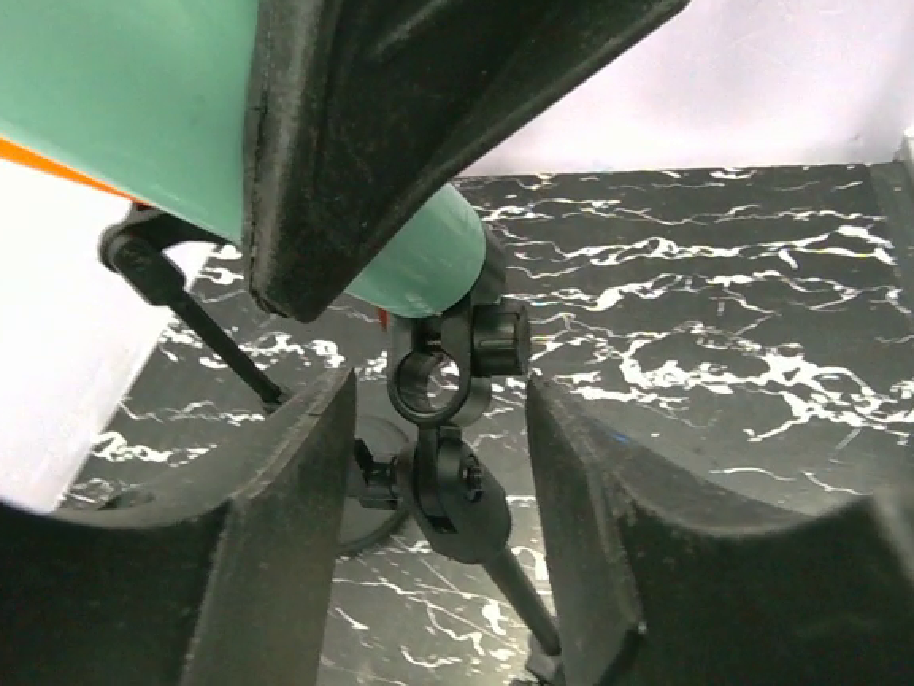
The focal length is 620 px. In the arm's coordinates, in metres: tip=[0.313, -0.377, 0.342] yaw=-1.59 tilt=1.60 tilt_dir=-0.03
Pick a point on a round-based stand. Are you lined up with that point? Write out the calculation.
Round-based stand: at (367, 527)
Where the gripper would land, going straight down: (440, 385)
Offset right in the image: about -0.133 m
Offset up in the image: about 0.100 m, ignoring height (the point only appears below the landing spot because of the viewpoint)
Image right, in the arm's axes = (cos(yaw), sin(yaw)) = (cos(-1.59), sin(-1.59)) = (-0.019, -1.000)
Image up, in the arm's axes = (-sin(yaw), cos(yaw)) = (1.000, -0.019)
Move = offset right * image right + offset up * image up = -0.133 * (-0.019, -1.000) + 0.100 * (1.000, -0.019) = (0.103, 0.131) m
Target = tip + move = (0.313, -0.377) + (0.103, 0.131) = (0.416, -0.246) m
Distance to move = sqrt(0.103^2 + 0.131^2) = 0.167 m
Lined up (within 0.02 m)? 0.167 >= 0.02, so no
